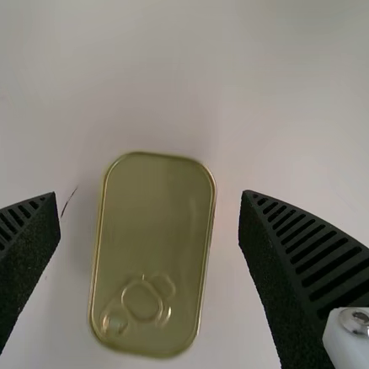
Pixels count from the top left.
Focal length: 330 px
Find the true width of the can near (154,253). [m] 0.071 meters or so.
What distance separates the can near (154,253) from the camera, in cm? The can near (154,253) sits about 20.5 centimeters away.
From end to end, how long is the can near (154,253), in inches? I'd say 5.0 inches.
